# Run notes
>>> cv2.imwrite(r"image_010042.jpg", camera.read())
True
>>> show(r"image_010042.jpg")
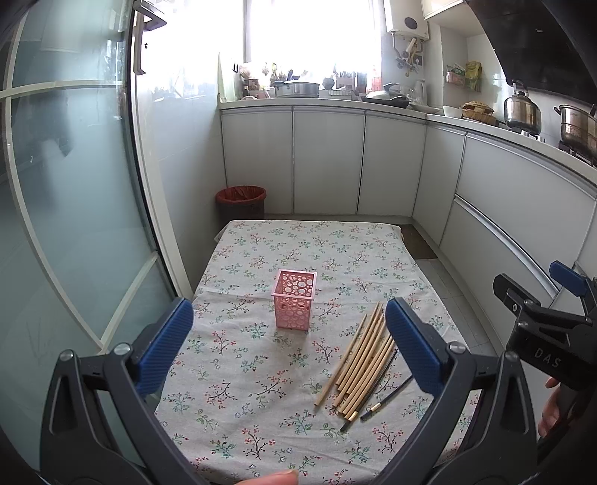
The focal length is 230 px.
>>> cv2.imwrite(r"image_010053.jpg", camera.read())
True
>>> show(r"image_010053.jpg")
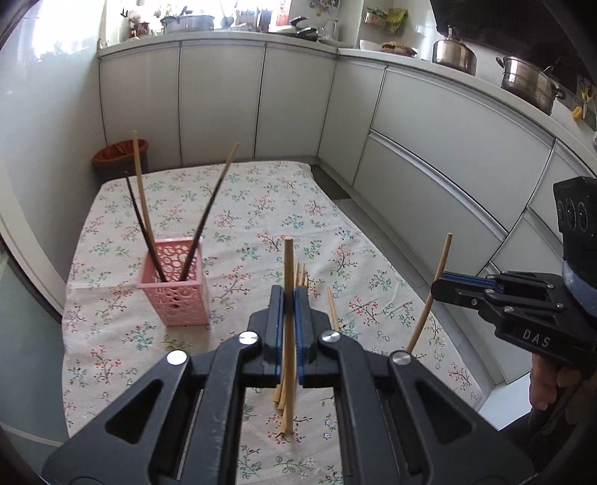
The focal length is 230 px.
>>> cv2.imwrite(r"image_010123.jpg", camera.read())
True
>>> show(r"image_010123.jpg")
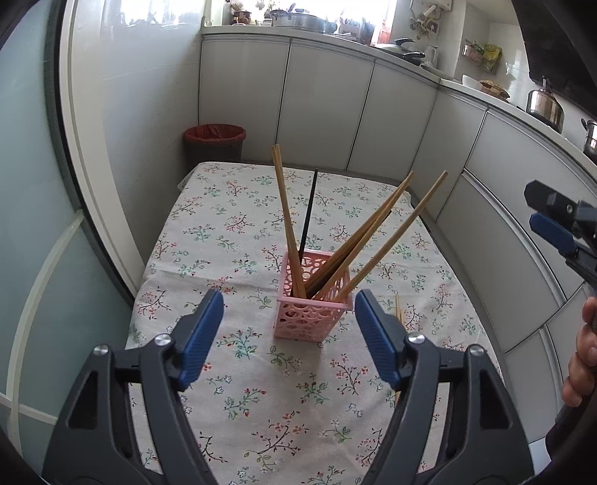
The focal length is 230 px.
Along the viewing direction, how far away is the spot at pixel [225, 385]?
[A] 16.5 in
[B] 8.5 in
[B]
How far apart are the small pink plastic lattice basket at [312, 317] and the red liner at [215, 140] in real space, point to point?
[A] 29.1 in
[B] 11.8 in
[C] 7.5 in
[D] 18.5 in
[A]
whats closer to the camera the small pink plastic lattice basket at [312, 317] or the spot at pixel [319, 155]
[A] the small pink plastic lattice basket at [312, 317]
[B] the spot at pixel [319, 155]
[A]
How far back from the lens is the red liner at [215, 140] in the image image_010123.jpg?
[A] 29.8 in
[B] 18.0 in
[A]
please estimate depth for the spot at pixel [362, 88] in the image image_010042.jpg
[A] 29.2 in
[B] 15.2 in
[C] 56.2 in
[C]
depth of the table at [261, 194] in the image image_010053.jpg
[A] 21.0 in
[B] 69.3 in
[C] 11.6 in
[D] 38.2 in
[A]
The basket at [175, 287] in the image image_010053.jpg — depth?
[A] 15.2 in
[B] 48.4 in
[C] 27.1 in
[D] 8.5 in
[D]
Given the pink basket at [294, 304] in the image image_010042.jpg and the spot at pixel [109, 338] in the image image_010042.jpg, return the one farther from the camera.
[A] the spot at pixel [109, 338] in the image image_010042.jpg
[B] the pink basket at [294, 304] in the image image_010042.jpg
[B]
